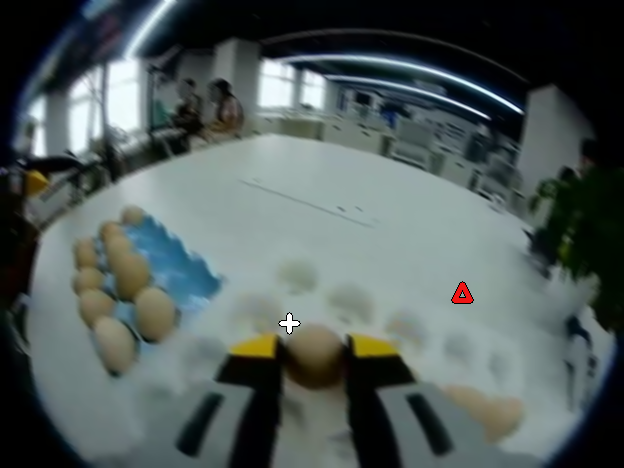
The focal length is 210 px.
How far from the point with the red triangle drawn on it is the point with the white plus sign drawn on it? About 22.1 centimeters.
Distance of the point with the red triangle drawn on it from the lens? About 20.7 centimeters.
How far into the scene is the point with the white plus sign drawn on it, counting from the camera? About 13.3 centimeters.
